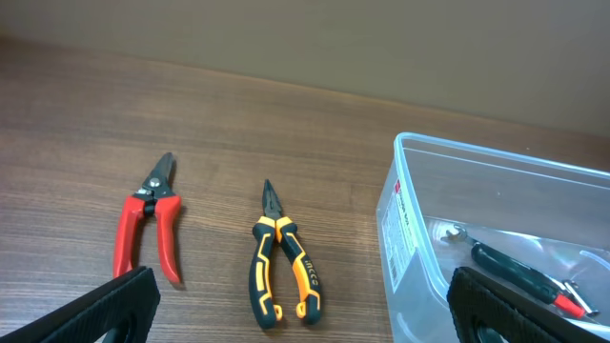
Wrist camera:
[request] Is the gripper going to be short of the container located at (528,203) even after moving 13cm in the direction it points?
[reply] Yes
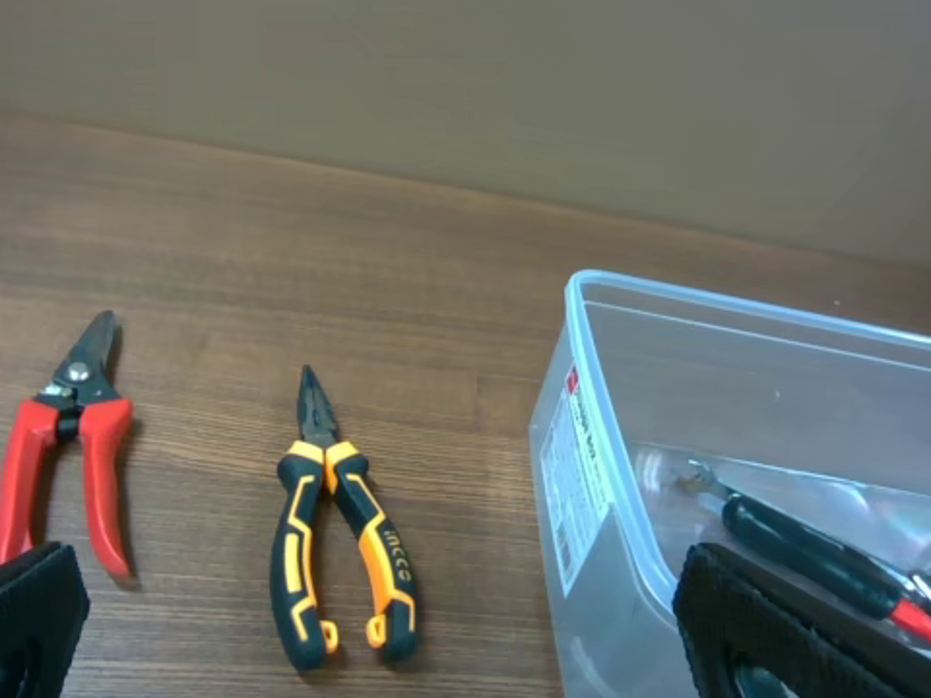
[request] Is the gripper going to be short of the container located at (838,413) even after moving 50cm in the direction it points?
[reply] No
